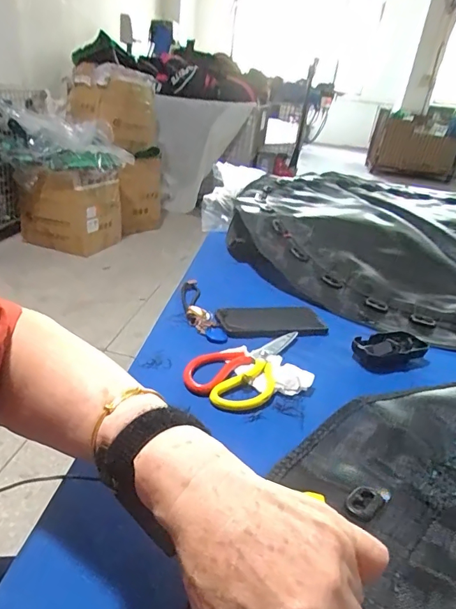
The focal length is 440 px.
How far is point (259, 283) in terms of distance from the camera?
2.965ft

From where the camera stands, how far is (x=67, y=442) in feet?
0.987

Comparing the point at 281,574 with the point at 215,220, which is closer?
the point at 281,574

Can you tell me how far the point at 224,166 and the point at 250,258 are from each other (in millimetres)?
558

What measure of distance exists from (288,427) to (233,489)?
25.5 cm

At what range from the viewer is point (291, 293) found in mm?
834

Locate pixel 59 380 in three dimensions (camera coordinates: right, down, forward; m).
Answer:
(-0.117, 0.053, 0.296)

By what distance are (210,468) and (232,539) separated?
0.039 m

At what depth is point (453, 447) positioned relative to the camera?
0.467 metres

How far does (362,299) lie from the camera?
81.7cm

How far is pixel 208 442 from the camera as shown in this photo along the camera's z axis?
0.263 metres

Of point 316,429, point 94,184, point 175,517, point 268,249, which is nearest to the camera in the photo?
point 175,517

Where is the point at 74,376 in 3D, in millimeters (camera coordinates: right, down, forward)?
(-106, 50, 296)

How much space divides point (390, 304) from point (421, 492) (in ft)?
1.491

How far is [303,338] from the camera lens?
0.685 m

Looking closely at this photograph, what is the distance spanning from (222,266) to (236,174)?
1.568 ft

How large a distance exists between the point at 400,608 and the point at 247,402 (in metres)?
0.245

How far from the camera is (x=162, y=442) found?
0.255 meters

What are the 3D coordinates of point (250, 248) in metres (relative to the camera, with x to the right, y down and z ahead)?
(0.043, -0.110, 0.923)

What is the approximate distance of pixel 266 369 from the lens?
569 mm

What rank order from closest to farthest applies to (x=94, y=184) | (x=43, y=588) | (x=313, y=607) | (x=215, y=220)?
(x=313, y=607)
(x=43, y=588)
(x=215, y=220)
(x=94, y=184)

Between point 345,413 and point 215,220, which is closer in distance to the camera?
point 345,413

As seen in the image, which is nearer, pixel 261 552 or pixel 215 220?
pixel 261 552
